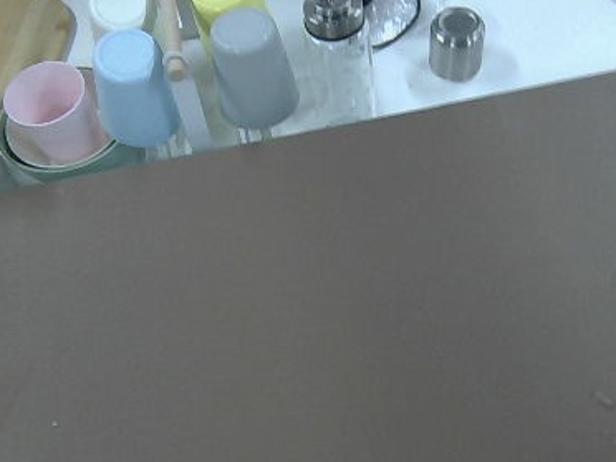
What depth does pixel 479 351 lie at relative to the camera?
1.777 feet

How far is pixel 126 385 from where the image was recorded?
558 millimetres

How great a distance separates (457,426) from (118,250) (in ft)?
0.976

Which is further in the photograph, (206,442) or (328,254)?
(328,254)

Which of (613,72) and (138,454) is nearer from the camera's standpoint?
(138,454)

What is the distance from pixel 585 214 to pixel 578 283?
64mm

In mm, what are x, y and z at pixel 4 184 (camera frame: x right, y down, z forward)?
(-273, -41, 722)

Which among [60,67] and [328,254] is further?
[60,67]

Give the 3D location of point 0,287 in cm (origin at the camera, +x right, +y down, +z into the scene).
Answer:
(-23.7, 4.4, 61.5)

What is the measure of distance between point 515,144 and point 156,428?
14.31 inches

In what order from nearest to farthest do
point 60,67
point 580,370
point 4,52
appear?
1. point 580,370
2. point 60,67
3. point 4,52

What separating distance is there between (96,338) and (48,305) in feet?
0.166

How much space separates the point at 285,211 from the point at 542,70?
0.369 meters

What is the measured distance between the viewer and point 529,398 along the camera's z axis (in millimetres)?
518

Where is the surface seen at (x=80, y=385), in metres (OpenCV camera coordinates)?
(-0.163, 0.111, 0.561)

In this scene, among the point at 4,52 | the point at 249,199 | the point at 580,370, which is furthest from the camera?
the point at 4,52

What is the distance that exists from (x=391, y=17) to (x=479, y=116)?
268mm

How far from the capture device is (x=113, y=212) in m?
0.642

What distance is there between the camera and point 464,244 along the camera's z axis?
1.945ft

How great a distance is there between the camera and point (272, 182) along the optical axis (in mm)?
643

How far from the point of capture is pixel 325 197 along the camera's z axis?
0.629 metres

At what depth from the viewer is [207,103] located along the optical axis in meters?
0.730

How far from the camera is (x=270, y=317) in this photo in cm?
57.5
